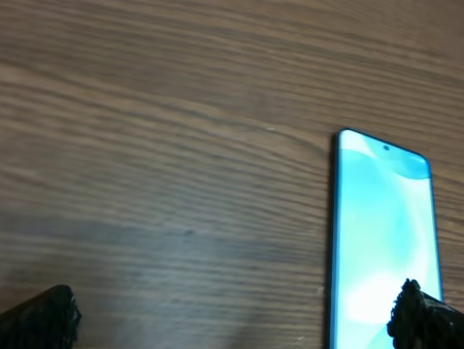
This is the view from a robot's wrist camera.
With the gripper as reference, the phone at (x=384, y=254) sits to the right.
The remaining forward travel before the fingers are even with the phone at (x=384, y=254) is 8 centimetres.
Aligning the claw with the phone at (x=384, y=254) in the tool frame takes 8 centimetres right and 5 centimetres down.
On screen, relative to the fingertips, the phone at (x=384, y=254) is higher.
